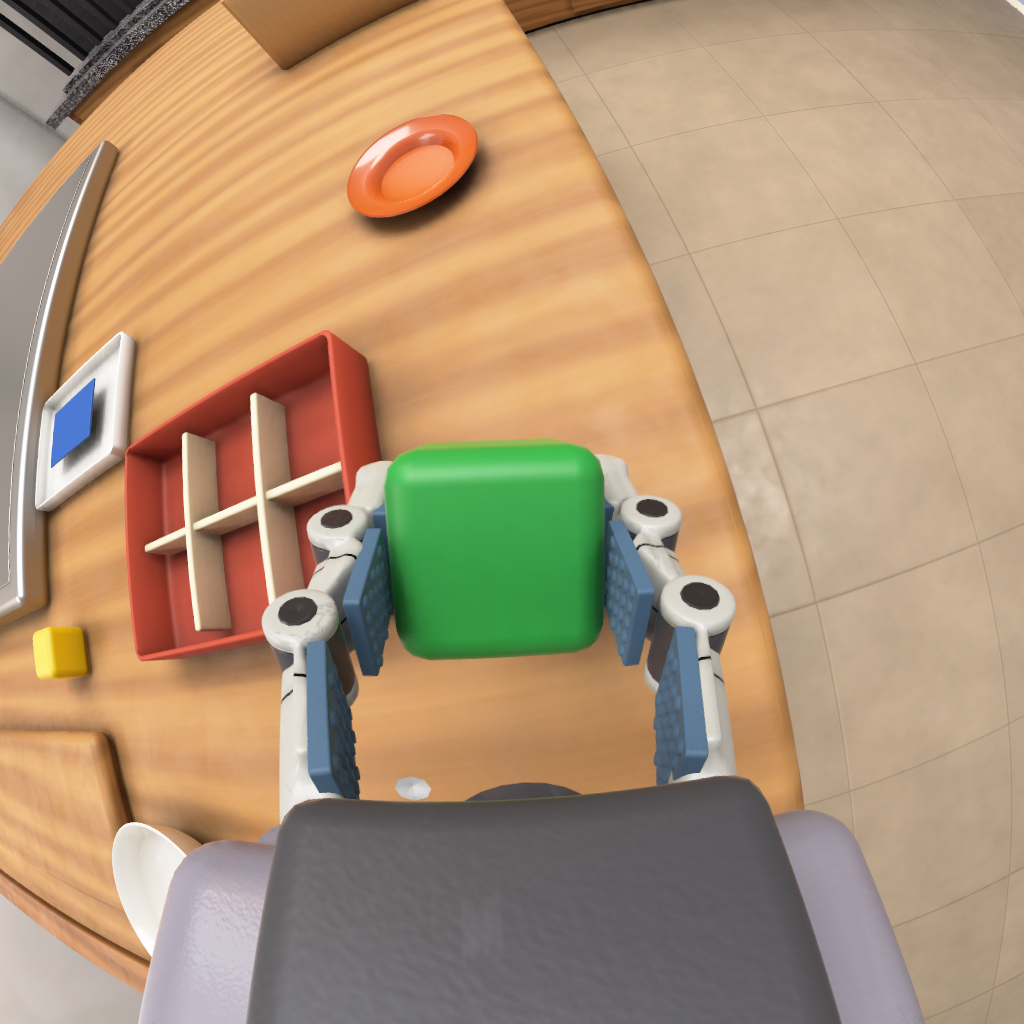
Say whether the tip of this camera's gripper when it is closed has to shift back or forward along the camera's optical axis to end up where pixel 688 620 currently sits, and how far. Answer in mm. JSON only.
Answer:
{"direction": "back", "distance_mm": 49}

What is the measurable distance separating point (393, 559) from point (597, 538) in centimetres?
4.5

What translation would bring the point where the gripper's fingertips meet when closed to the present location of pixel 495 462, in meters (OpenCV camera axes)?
(0.001, -0.014, -0.028)

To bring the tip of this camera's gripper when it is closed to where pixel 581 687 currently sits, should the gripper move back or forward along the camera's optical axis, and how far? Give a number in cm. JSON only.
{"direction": "forward", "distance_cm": 12.4}

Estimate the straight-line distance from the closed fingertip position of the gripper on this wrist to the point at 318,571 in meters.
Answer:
0.048

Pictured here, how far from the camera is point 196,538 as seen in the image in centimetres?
32.3

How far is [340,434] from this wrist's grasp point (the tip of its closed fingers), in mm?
170

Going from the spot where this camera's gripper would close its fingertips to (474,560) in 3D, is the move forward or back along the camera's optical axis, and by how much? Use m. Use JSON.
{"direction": "back", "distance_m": 0.027}

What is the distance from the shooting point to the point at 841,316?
1.062 meters

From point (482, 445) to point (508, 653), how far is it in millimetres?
48

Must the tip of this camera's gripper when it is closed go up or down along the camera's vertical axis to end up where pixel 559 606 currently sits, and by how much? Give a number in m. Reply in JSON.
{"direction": "down", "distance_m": 0.018}

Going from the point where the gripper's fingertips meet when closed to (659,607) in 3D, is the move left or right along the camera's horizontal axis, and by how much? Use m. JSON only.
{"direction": "right", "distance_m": 0.033}

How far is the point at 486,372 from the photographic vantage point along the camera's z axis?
307mm

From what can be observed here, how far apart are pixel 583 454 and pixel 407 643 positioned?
58mm

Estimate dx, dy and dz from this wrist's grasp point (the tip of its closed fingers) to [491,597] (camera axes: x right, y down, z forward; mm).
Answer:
(0, 15, -25)

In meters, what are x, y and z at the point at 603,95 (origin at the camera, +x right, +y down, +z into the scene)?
(0.301, -1.368, 1.361)

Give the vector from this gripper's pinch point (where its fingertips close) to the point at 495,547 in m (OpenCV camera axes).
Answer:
(0.001, 0.004, -0.027)

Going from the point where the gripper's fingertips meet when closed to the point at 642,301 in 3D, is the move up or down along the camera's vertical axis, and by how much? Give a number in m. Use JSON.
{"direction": "up", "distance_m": 0.124}

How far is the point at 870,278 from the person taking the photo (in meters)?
1.046

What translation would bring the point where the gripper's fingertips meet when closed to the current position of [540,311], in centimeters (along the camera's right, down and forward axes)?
(2.2, -12.3, 16.2)
